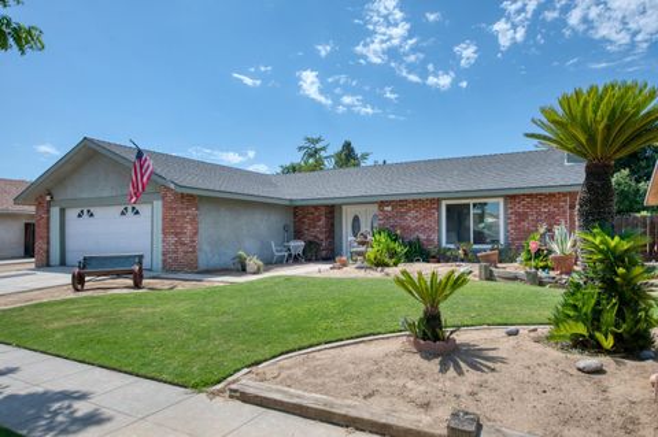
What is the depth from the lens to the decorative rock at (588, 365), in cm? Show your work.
Opposite edges: (575, 366), (603, 366)
True size across the view ~ 27.5 cm
Apparent size = 603 - 575 = 28 px
Focal length ~ 410 px
Depth = focal length * true size / apparent size = 410 * 27.5 / 28 = 402.7 cm
